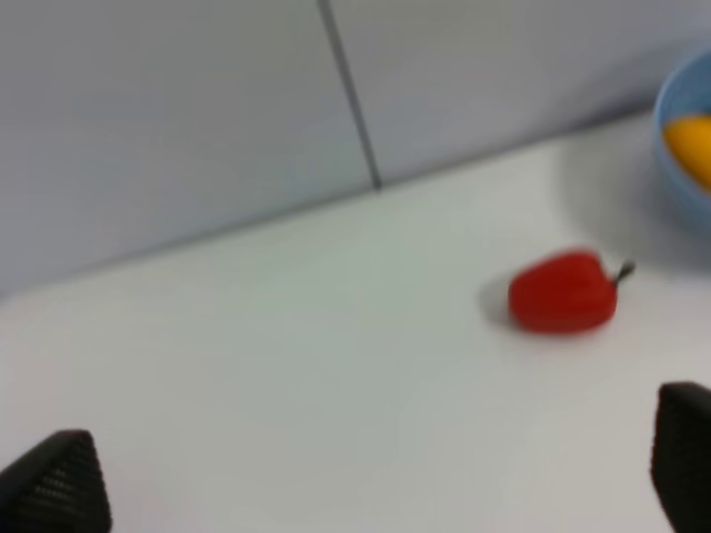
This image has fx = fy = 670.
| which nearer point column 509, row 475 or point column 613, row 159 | Point column 509, row 475. |
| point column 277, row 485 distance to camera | 20.7 inches. |
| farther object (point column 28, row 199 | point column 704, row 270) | Point column 28, row 199. |
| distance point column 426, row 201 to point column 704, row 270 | 9.8 inches. |
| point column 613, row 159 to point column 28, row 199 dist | 22.6 inches. |
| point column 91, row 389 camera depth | 24.0 inches. |
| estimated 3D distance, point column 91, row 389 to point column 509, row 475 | 14.5 inches. |
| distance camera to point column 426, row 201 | 26.0 inches. |
